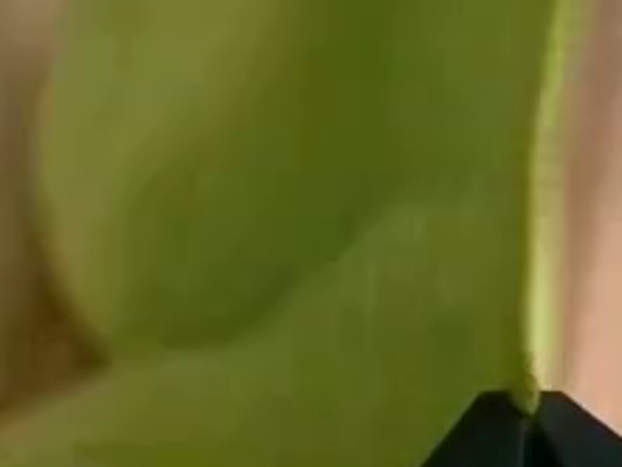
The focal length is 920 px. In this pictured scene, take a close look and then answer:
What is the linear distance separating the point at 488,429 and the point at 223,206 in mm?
148

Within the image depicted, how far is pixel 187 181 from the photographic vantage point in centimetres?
23.9

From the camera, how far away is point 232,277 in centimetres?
22.7

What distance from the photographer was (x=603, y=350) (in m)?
0.345

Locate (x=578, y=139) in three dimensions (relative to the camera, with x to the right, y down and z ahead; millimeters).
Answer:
(106, -37, 353)

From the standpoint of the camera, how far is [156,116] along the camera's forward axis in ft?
0.806

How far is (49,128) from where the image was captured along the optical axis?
0.817 ft

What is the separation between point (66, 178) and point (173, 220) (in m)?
0.031

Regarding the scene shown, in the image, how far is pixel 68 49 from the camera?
254mm

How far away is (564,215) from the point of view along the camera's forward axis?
343 millimetres

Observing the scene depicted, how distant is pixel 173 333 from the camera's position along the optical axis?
23.7 centimetres

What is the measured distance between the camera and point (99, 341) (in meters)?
0.244

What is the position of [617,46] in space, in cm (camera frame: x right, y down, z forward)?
(12.9, -7.9, 37.2)

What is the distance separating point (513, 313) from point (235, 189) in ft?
0.415

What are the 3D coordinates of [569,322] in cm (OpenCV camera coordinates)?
(9.9, 3.4, 33.8)
